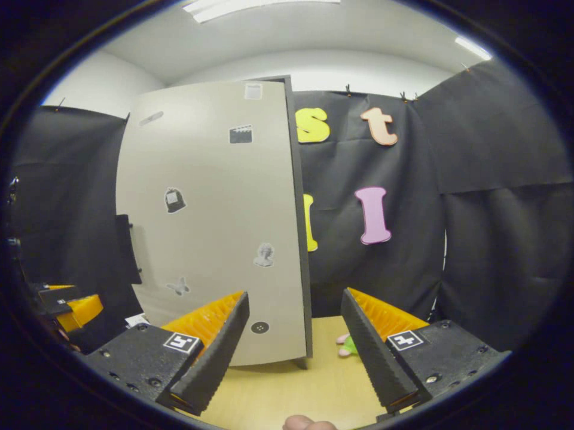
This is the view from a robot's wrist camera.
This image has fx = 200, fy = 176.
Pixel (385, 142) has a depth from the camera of 1.132 meters.
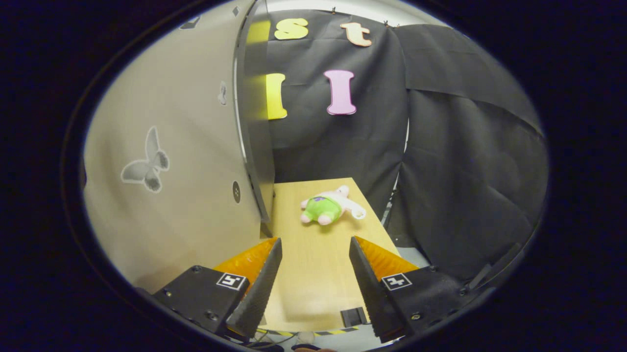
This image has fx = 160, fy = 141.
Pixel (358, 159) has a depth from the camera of 1.051 meters.
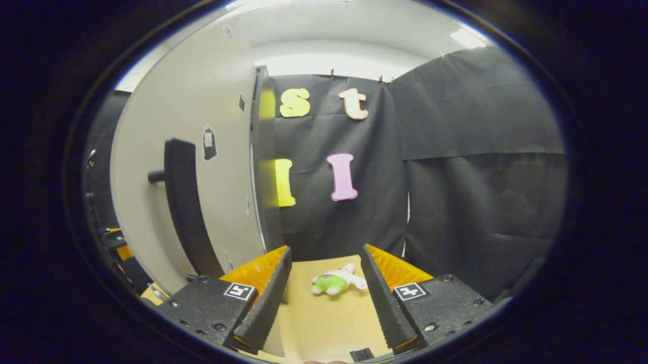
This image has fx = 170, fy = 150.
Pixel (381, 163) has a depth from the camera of 1.189 meters.
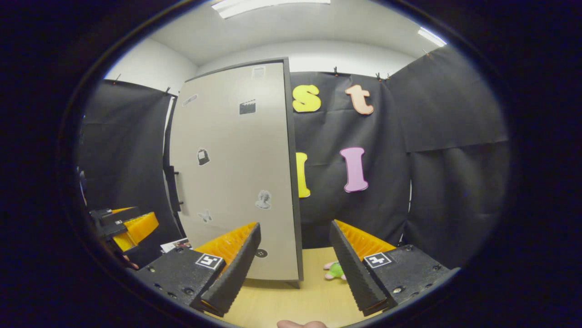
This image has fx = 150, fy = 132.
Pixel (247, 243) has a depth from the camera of 0.107 meters.
